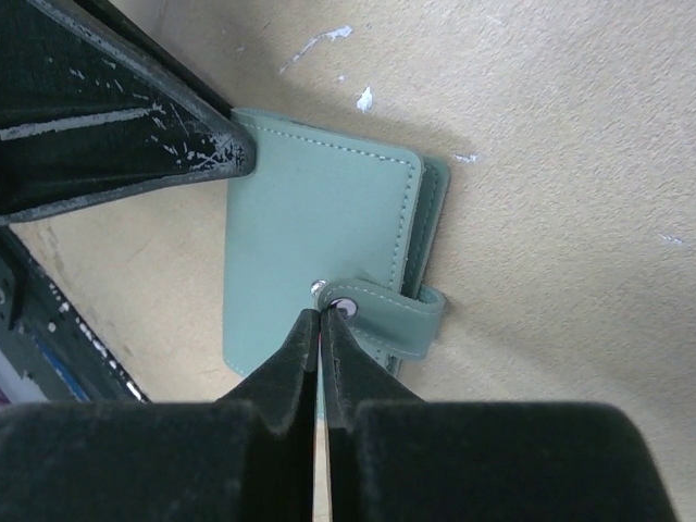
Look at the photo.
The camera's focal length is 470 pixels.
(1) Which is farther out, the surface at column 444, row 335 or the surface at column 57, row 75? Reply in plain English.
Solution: Of the surface at column 444, row 335 and the surface at column 57, row 75, the camera is farther from the surface at column 444, row 335.
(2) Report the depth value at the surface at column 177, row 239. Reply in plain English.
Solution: Seen from the camera, the surface at column 177, row 239 lies at a depth of 8.7 inches.
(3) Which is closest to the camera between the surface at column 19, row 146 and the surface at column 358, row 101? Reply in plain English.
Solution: Of the two, the surface at column 19, row 146 and the surface at column 358, row 101, the one nearest the camera is the surface at column 19, row 146.
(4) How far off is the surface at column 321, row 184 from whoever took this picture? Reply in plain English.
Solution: Along the camera's viewing axis, the surface at column 321, row 184 is 5.8 inches out.
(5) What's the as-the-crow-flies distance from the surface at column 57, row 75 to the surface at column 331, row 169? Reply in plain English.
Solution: A straight line from the surface at column 57, row 75 to the surface at column 331, row 169 would be 3.1 inches long.
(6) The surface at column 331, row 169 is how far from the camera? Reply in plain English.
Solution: In this image, the depth of the surface at column 331, row 169 is roughly 5.6 inches.
